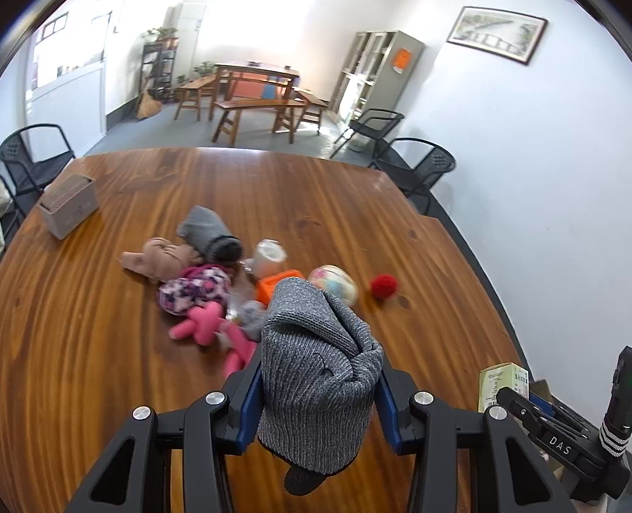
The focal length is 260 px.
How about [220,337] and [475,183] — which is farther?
[475,183]

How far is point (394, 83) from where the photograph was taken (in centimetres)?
259.0

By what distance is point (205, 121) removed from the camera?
2575 millimetres

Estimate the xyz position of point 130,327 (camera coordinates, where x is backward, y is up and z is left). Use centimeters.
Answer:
(-24.7, -8.1, 23.1)

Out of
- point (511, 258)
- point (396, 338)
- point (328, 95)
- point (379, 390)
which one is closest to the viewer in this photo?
point (379, 390)

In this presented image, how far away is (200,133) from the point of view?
2.30 m

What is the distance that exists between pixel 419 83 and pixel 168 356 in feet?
10.99

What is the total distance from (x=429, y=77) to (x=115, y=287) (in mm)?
3228

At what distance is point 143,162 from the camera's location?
493mm

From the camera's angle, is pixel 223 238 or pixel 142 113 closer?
pixel 223 238

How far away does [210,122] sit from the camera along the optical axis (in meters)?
2.55

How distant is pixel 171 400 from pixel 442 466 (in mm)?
272

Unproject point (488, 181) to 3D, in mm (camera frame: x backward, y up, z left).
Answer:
(-1583, 613, -1304)

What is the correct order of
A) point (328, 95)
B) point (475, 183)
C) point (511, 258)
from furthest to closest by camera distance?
point (328, 95) > point (475, 183) > point (511, 258)

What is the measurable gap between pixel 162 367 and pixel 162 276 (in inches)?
4.42

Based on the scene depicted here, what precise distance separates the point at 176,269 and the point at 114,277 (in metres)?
0.11

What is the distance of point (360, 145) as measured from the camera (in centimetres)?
303.7

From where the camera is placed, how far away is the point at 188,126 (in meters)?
2.38

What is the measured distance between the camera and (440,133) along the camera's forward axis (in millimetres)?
2092

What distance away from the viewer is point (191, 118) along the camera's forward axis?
2561mm

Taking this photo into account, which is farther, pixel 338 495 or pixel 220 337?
pixel 220 337

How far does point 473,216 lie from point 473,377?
1767 mm

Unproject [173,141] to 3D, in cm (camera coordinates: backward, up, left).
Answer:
(-205.2, 115.9, 138.4)
